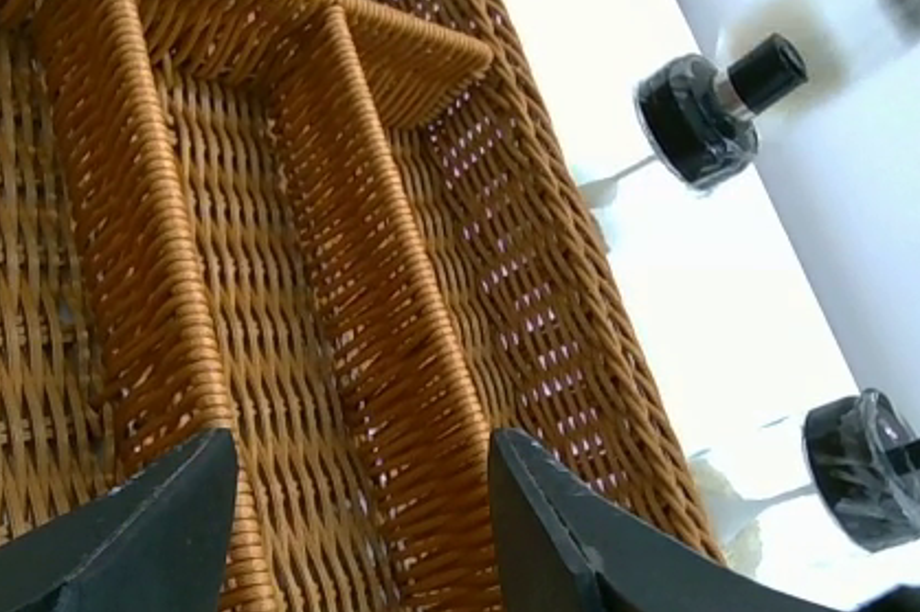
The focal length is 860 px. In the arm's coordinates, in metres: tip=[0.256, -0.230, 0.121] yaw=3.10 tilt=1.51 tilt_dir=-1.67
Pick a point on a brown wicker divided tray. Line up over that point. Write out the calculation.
Brown wicker divided tray: pixel (77, 185)
Going straight down, the gripper lands at: (108, 595)
Offset right in the image ≈ -0.038 m
Offset up in the image ≈ 0.108 m
Image right, in the arm's axes = (cos(yaw), sin(yaw)) = (cos(3.10), sin(3.10)) = (-0.999, 0.042)
Image up, in the arm's axes = (-sin(yaw), cos(yaw)) = (-0.042, -0.999)
Move = offset right * image right + offset up * image up = -0.038 * (-0.999, 0.042) + 0.108 * (-0.042, -0.999) = (0.033, -0.109) m
Target = tip + move = (0.256, -0.230) + (0.033, -0.109) = (0.289, -0.339) m
Length of the move = sqrt(0.033^2 + (-0.109)^2) = 0.114 m
Lined up before moving (within 0.02 m)? 0.114 >= 0.02, so no
